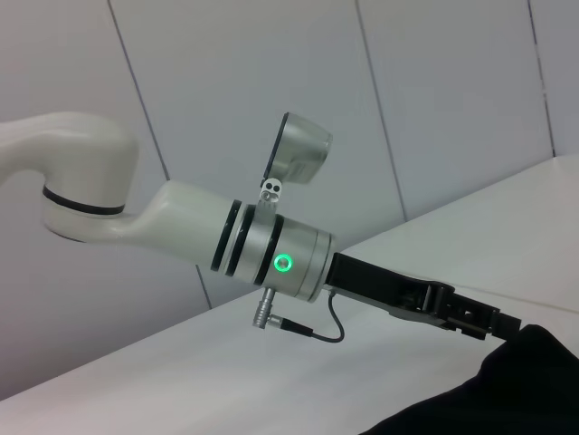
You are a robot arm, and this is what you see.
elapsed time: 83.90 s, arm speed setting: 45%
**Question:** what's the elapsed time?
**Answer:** 83.90 s

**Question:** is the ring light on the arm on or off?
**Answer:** it's on

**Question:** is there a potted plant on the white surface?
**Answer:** no, there's no potted plant there.

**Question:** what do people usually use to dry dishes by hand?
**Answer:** a tea towel

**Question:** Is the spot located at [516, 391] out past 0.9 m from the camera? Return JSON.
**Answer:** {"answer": false}

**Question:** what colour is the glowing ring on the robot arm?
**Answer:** green

